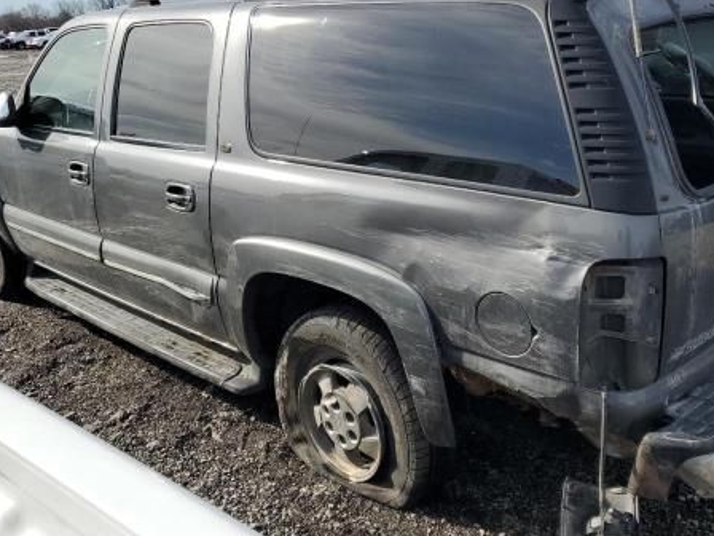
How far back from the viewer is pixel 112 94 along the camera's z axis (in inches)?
153

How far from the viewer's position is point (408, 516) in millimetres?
3010

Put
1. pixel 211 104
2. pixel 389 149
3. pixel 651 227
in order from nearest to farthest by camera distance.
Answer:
pixel 651 227 → pixel 389 149 → pixel 211 104

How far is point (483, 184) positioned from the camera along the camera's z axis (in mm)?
2389

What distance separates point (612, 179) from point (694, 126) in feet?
2.80

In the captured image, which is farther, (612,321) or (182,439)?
(182,439)

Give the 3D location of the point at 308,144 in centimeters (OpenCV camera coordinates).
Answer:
(-18, -47, 294)

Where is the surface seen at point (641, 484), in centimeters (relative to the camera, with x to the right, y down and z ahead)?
(81, 62, 220)

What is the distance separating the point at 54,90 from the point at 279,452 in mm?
2453

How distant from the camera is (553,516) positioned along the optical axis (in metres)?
2.95

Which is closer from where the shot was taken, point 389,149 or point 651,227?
point 651,227

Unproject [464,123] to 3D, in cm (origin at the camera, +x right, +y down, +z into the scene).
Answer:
(35, -46, 247)

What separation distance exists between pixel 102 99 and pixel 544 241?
2.61m

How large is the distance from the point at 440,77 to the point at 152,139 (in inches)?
64.4

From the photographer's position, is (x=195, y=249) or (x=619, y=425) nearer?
(x=619, y=425)

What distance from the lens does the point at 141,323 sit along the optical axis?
4.05 metres

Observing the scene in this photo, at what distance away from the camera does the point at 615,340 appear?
2184 millimetres

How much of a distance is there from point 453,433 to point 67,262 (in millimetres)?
2702

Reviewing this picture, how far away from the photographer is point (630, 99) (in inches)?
84.3

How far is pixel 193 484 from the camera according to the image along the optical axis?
3.33m

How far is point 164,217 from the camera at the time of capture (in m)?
3.53

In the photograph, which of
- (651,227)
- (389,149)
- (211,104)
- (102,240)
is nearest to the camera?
(651,227)

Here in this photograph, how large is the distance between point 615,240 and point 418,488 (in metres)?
1.30
